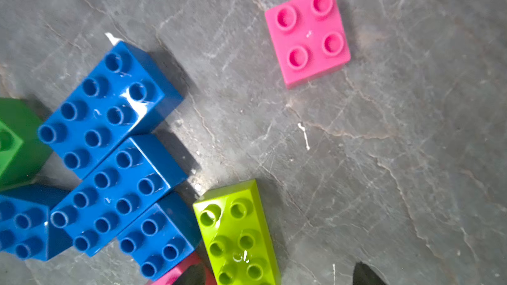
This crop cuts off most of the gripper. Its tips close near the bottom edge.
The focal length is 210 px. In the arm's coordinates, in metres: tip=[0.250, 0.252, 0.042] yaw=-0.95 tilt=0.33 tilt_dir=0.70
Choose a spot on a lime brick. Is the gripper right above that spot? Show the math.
Lime brick: at (241, 247)
Spot straight below the gripper: (282, 235)
Error right in the picture: about -0.021 m
Error up in the picture: about 0.005 m (measured in the arm's xy plane; from this camera angle, the point appears below the landing spot)
Picture right, in the arm's axes = (cos(yaw), sin(yaw)) = (cos(-0.95), sin(-0.95)) = (0.582, -0.813)
Picture up, in the arm's axes = (-sin(yaw), cos(yaw)) = (0.813, 0.582)
Move = error right * picture right + error up * picture up = -0.021 * (0.582, -0.813) + 0.005 * (0.813, 0.582) = (-0.008, 0.020) m
New position = tip + move = (0.250, 0.252) + (-0.008, 0.020) = (0.242, 0.272) m
Length of the move = sqrt((-0.008)^2 + 0.020^2) = 0.022 m
Lined up (within 0.02 m)? 0.022 >= 0.02, so no
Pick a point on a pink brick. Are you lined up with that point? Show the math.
Pink brick: at (308, 34)
Spot straight below the gripper: (282, 235)
Error right in the picture: about 0.010 m
Error up in the picture: about 0.101 m
Picture right, in the arm's axes = (cos(yaw), sin(yaw)) = (cos(-0.95), sin(-0.95)) = (0.582, -0.813)
Picture up, in the arm's axes = (-sin(yaw), cos(yaw)) = (0.813, 0.582)
Move = error right * picture right + error up * picture up = 0.010 * (0.582, -0.813) + 0.101 * (0.813, 0.582) = (0.088, 0.051) m
New position = tip + move = (0.250, 0.252) + (0.088, 0.051) = (0.338, 0.303) m
Length of the move = sqrt(0.088^2 + 0.051^2) = 0.102 m
Lined up (within 0.02 m)? 0.102 >= 0.02, so no
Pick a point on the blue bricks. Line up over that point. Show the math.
Blue bricks: at (116, 108)
Spot straight below the gripper: (282, 235)
Error right in the picture: about -0.080 m
Error up in the picture: about 0.069 m
Picture right, in the arm's axes = (cos(yaw), sin(yaw)) = (cos(-0.95), sin(-0.95)) = (0.582, -0.813)
Picture up, in the arm's axes = (-sin(yaw), cos(yaw)) = (0.813, 0.582)
Move = error right * picture right + error up * picture up = -0.080 * (0.582, -0.813) + 0.069 * (0.813, 0.582) = (0.010, 0.105) m
New position = tip + move = (0.250, 0.252) + (0.010, 0.105) = (0.260, 0.357) m
Length of the move = sqrt(0.010^2 + 0.105^2) = 0.105 m
Already lined up (within 0.02 m)? 0.105 >= 0.02, so no
